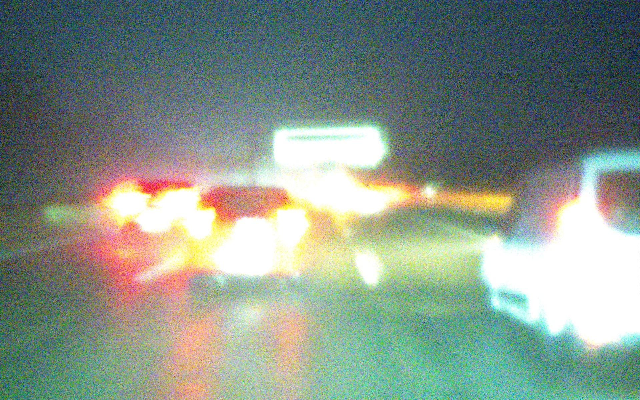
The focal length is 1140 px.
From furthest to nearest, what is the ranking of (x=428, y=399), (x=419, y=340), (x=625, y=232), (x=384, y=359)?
(x=419, y=340)
(x=384, y=359)
(x=428, y=399)
(x=625, y=232)

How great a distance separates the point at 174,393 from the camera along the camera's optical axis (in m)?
8.46

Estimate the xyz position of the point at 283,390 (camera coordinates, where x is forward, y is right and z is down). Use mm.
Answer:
(8633, -260, 1459)

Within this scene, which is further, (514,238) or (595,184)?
(514,238)

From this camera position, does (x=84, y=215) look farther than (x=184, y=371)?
Yes

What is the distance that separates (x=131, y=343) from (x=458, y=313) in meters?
4.31

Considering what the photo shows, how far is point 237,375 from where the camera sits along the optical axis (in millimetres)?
9191

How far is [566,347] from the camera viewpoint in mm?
8670

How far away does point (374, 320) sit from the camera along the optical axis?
13129 millimetres

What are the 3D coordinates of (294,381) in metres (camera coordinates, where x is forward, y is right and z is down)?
(8.86, -0.18, 1.43)

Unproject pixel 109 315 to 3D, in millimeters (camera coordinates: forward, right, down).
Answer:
(13540, -2475, 1407)

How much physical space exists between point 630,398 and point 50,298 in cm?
941

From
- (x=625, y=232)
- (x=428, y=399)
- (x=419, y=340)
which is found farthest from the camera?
(x=419, y=340)

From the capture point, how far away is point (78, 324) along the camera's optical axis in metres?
12.7

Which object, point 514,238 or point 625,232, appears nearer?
point 625,232

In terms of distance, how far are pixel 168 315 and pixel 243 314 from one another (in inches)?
36.1

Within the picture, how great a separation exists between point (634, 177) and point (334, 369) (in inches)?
124

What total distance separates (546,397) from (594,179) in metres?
1.67

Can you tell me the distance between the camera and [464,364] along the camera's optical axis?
9807mm

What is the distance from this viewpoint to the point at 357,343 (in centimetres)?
1101

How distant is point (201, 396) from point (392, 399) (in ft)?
4.57

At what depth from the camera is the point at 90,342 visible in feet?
35.7

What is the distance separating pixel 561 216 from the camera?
9.63m
